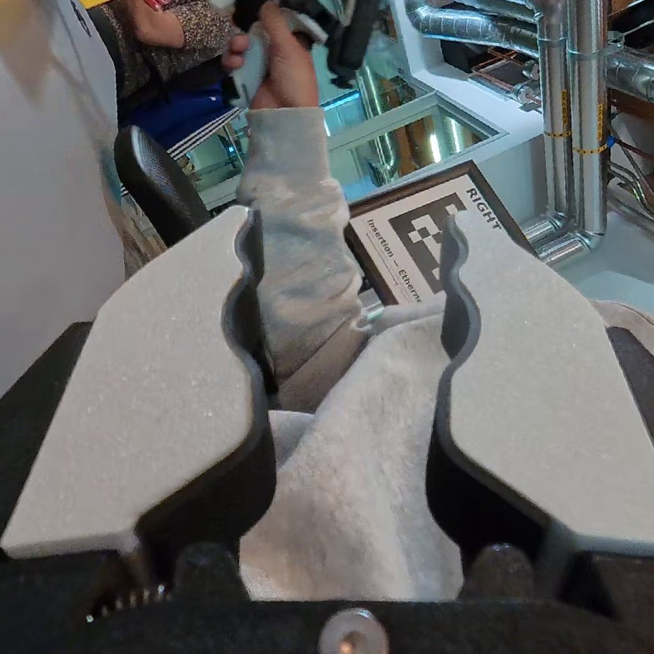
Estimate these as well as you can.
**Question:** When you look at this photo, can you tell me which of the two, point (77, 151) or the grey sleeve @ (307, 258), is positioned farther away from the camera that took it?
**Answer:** the grey sleeve @ (307, 258)

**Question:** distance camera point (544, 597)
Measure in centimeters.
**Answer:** 7.0cm

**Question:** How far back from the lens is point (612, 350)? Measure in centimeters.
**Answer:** 8.5cm

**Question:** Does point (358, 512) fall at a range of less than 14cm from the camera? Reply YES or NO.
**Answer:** NO

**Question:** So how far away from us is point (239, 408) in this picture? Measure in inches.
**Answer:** 3.2in

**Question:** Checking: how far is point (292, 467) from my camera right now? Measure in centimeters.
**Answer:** 27.8cm

